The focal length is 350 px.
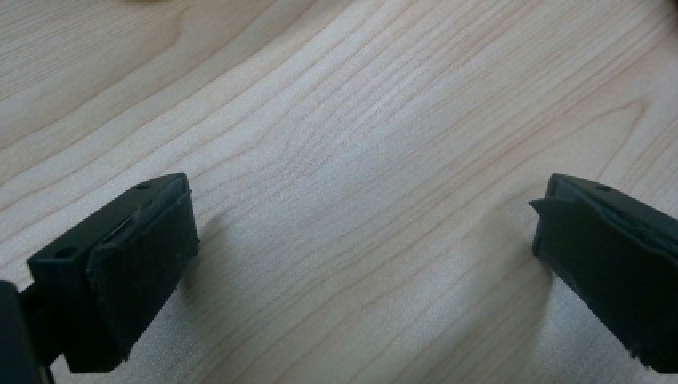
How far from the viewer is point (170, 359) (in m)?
0.086

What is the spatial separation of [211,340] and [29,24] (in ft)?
0.441

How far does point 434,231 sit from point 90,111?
0.116 m

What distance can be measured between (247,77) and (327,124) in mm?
33

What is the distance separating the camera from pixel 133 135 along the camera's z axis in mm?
110

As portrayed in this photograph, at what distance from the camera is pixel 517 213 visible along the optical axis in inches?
3.91

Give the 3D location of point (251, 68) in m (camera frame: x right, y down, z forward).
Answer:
(-0.030, -0.043, 0.120)

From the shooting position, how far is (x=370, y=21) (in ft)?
0.420

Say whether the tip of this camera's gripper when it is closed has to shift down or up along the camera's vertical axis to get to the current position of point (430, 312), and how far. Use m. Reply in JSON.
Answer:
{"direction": "down", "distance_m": 0.029}

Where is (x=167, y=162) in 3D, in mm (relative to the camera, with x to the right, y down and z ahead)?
(-53, -9, 106)

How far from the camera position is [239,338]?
0.287 feet

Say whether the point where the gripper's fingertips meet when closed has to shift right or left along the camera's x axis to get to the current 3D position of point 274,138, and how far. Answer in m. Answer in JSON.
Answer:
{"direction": "left", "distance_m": 0.030}

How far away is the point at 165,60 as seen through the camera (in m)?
0.121

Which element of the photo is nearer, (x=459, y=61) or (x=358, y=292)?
(x=358, y=292)

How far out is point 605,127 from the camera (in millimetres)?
110

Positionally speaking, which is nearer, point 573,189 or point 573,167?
point 573,189

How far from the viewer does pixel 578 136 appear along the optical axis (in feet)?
0.357

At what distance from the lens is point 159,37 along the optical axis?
0.125 m

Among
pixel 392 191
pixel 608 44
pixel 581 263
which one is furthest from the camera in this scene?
pixel 608 44

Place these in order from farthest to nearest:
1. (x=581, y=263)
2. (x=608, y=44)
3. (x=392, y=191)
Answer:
(x=608, y=44) > (x=392, y=191) > (x=581, y=263)

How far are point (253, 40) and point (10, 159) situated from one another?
0.085 metres

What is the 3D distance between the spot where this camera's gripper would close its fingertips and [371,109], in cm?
2.9

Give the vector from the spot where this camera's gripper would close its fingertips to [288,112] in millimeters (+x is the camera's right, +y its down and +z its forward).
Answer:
(-26, -28, 1)

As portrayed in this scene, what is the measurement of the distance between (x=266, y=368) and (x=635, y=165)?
0.400ft

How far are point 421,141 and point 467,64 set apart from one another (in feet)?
0.119

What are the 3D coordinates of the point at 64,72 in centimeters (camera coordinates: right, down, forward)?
(-9.5, -4.1, 11.9)

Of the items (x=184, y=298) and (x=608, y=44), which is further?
(x=608, y=44)
